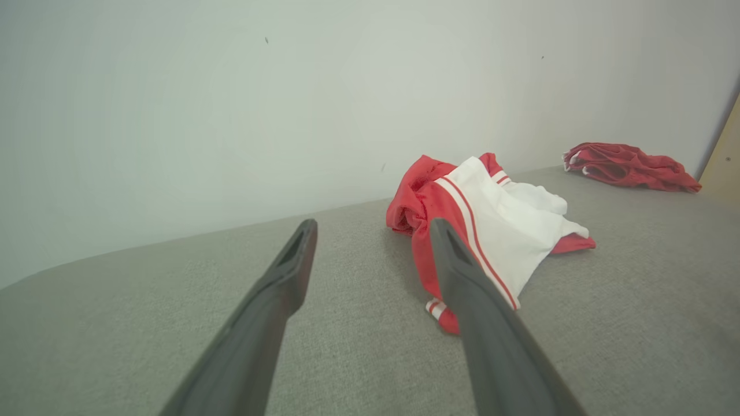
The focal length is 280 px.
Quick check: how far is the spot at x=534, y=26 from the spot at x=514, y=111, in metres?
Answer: 0.175m
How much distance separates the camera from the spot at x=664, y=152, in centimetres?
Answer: 85.7cm
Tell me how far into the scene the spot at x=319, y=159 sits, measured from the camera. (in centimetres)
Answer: 56.2cm
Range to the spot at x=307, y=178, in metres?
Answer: 0.572m
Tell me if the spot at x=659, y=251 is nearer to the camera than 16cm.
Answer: no
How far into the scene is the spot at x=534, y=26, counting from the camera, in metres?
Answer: 0.579m
